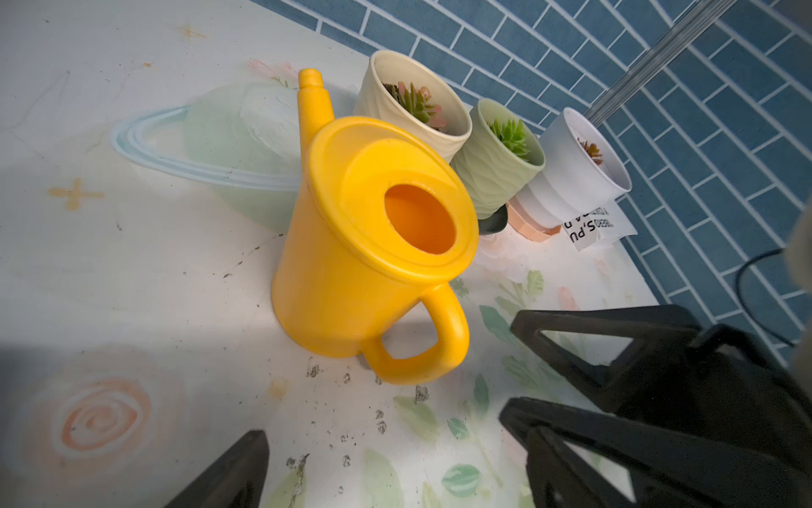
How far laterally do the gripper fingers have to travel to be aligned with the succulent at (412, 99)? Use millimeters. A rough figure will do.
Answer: 15 millimeters to the right.
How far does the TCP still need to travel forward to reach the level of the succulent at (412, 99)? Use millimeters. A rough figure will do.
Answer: 230 millimeters.
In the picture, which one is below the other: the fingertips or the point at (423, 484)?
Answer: The point at (423, 484).
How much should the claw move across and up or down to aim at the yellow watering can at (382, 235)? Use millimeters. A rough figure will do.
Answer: 6 millimeters to the left, 47 millimeters up.
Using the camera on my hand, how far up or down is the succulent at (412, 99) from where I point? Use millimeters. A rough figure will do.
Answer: 102 millimeters up.
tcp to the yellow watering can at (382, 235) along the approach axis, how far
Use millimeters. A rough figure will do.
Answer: 51 millimeters.
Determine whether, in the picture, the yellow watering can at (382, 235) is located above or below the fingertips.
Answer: Above.
